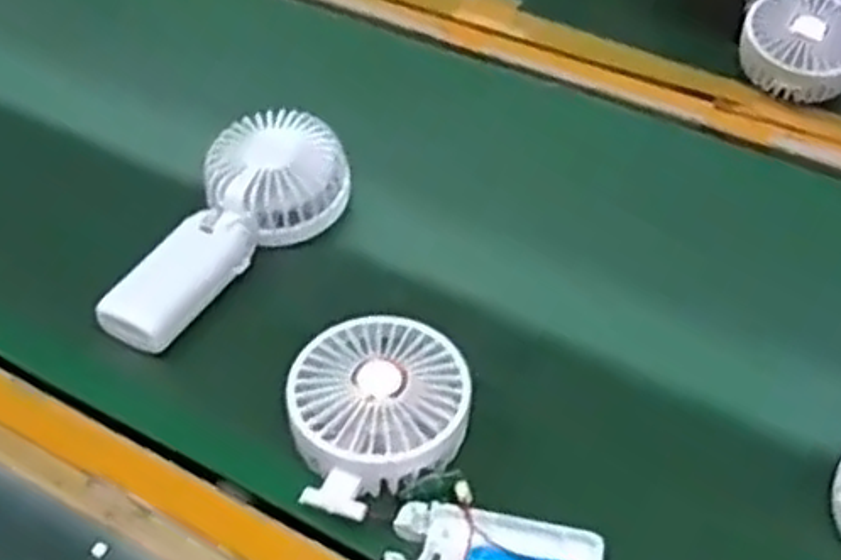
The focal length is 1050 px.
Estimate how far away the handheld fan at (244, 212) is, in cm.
60.5
